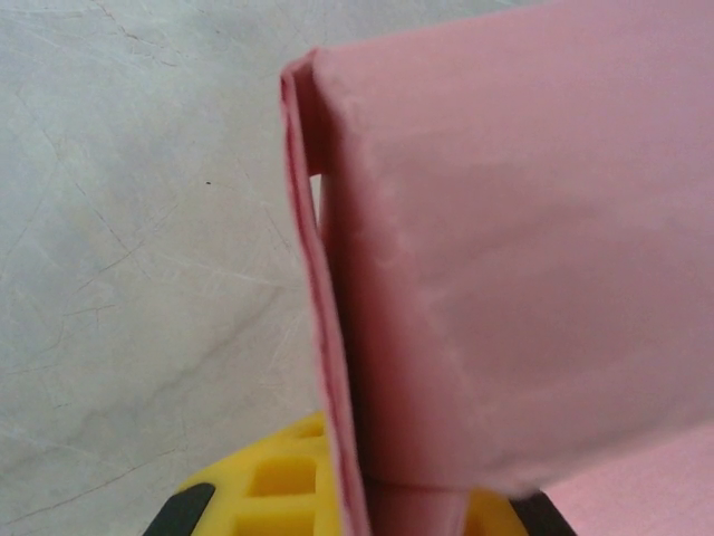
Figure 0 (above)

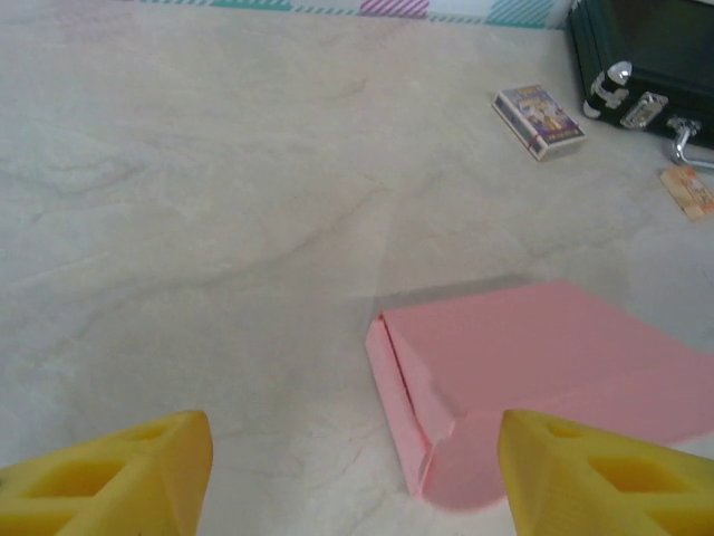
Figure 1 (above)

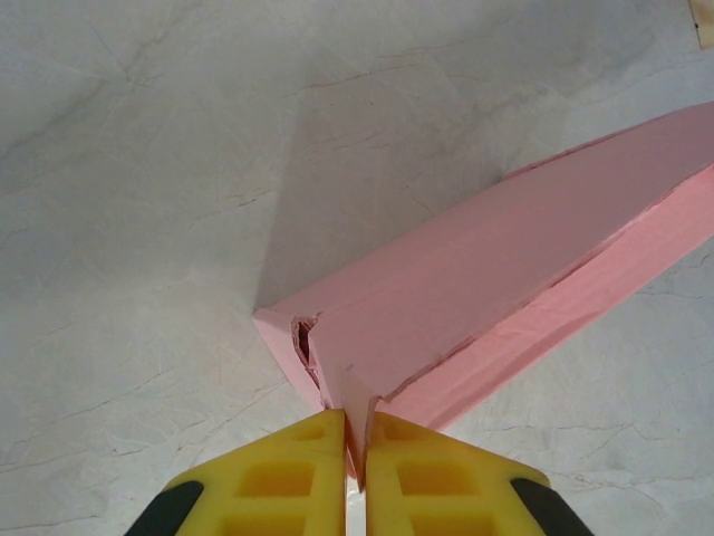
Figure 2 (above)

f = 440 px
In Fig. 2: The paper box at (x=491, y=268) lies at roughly 10.9 centimetres from the camera.
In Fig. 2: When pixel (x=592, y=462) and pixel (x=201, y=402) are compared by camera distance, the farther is pixel (x=592, y=462).
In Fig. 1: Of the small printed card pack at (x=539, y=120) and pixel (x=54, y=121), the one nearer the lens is pixel (x=54, y=121).
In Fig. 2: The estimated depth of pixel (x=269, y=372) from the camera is 19.9 centimetres.
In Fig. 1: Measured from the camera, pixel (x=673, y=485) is 6.4 centimetres away.
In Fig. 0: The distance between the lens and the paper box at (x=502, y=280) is 11.8 centimetres.
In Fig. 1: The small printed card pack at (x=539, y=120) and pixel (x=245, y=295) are 34.2 centimetres apart.
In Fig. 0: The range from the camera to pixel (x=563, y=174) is 13.5 centimetres.
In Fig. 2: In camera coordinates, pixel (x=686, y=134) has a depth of 13.6 centimetres.
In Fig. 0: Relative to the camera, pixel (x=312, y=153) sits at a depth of 14.5 centimetres.
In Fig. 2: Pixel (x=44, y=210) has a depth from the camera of 17.4 centimetres.
